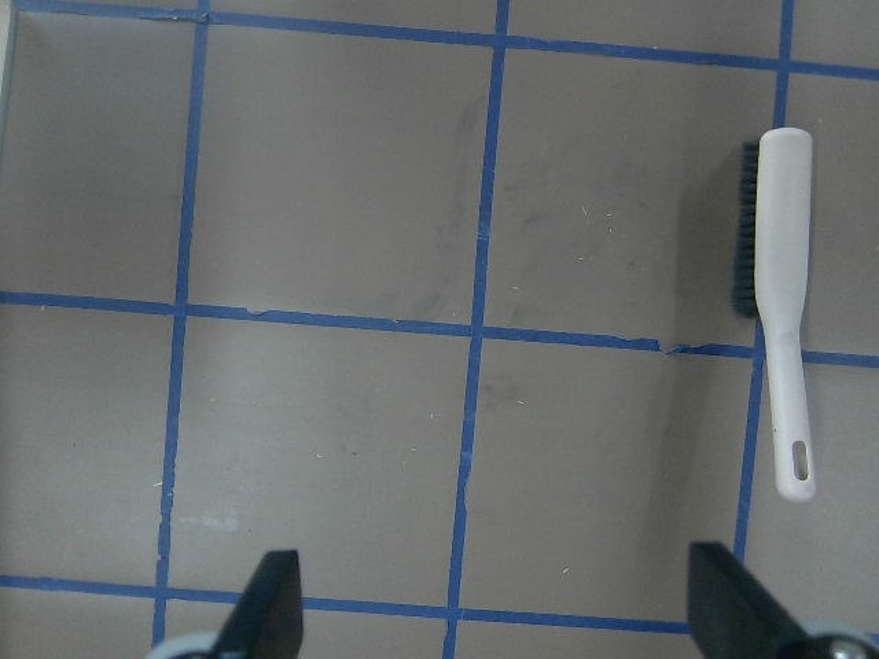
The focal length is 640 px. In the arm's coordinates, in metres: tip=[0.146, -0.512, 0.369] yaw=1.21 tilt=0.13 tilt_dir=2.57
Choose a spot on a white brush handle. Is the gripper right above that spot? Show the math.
White brush handle: at (786, 147)
Where the gripper would land: (449, 413)
Error right in the image ~ 0.253 m
Error up in the image ~ 0.197 m
Image right, in the arm's axes = (cos(yaw), sin(yaw)) = (cos(1.21), sin(1.21)) = (0.353, 0.936)
Image up, in the arm's axes = (-sin(yaw), cos(yaw)) = (-0.936, 0.353)
Move = error right * image right + error up * image up = 0.253 * (0.353, 0.936) + 0.197 * (-0.936, 0.353) = (-0.095, 0.306) m
New position = tip + move = (0.146, -0.512) + (-0.095, 0.306) = (0.051, -0.206) m
Length of the move = sqrt((-0.095)**2 + 0.306**2) = 0.320 m
Lined up (within 0.02 m)? 0.320 >= 0.02, so no
